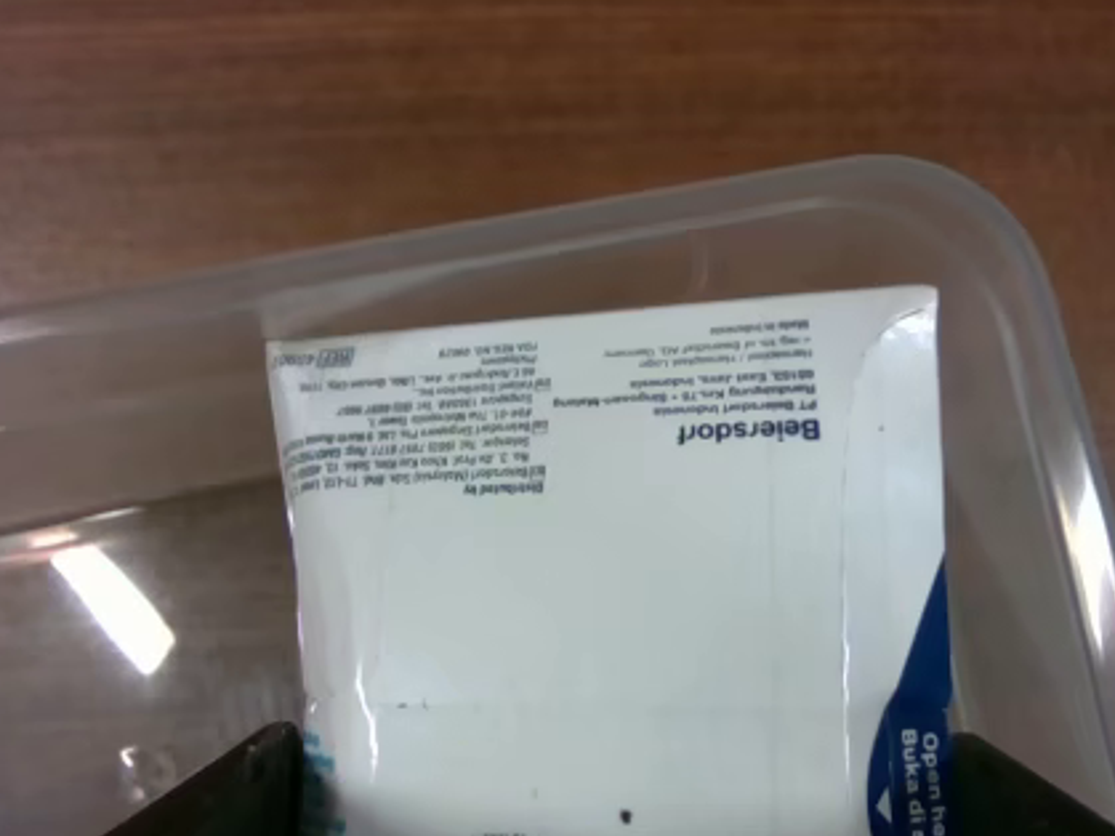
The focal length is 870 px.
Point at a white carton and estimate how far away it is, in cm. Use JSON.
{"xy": [618, 496], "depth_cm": 8.3}
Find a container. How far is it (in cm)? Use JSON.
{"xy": [38, 461], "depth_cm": 18.6}
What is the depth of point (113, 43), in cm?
19.6
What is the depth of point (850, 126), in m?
0.202
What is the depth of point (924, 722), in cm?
8.0
